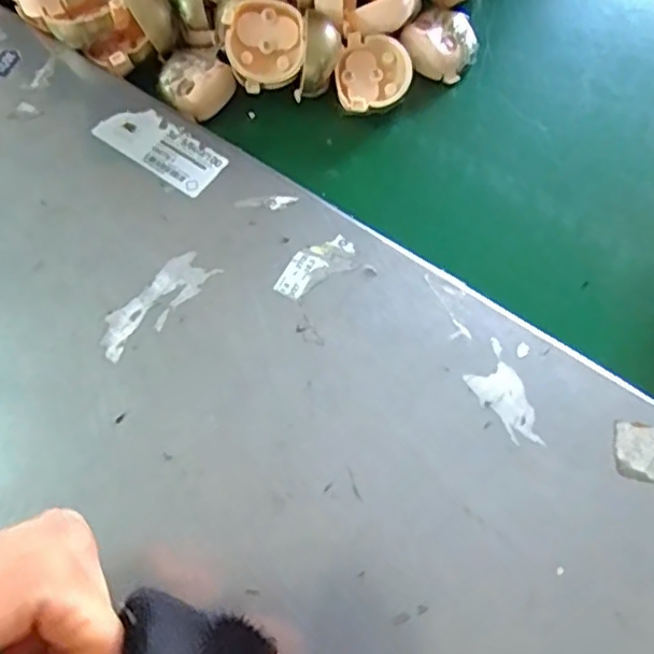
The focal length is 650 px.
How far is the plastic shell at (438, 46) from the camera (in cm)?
42.4
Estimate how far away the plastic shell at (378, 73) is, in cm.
41.0
